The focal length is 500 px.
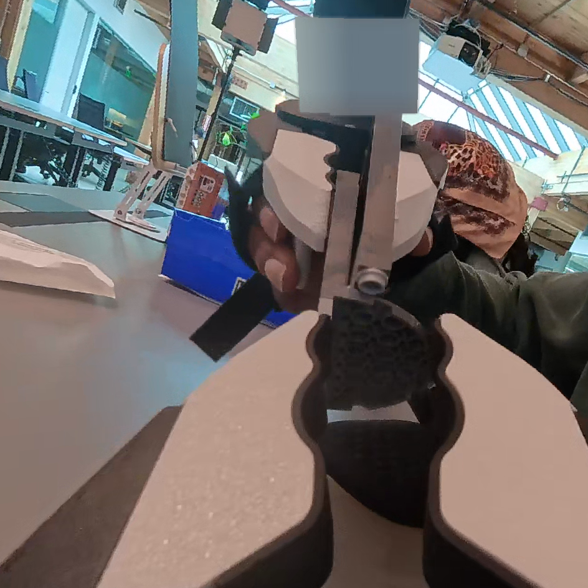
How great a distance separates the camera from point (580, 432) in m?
0.078

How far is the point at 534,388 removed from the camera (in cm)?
9.0

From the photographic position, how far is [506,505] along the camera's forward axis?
6.6 cm

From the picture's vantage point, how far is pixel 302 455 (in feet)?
0.264

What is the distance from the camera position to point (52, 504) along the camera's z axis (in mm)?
249

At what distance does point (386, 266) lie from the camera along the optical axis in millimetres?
136

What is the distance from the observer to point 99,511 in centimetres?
7.4

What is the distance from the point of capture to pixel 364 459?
1.205ft

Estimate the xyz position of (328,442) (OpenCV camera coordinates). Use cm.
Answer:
(3.0, 12.1, 37.9)

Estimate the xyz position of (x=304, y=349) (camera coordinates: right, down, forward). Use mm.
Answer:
(4, 14, 110)

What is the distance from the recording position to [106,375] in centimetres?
40.4

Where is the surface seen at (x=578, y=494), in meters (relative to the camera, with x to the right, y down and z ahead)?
(0.043, 0.031, 0.066)
